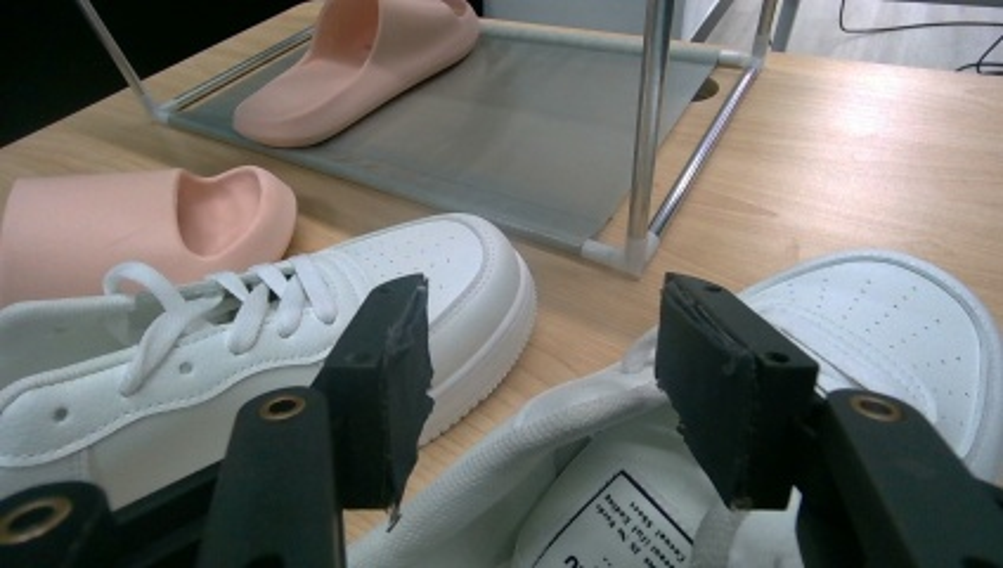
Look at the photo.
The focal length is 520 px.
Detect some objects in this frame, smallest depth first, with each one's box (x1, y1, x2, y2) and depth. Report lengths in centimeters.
white sneaker: [0, 215, 535, 509]; 14.8 cm
white sneaker: [348, 251, 1003, 568]; 15.2 cm
pink slipper: [0, 166, 296, 308]; 25.3 cm
gray metal shoe rack: [78, 0, 797, 277]; 25.8 cm
pink slipper: [234, 0, 480, 147]; 45.4 cm

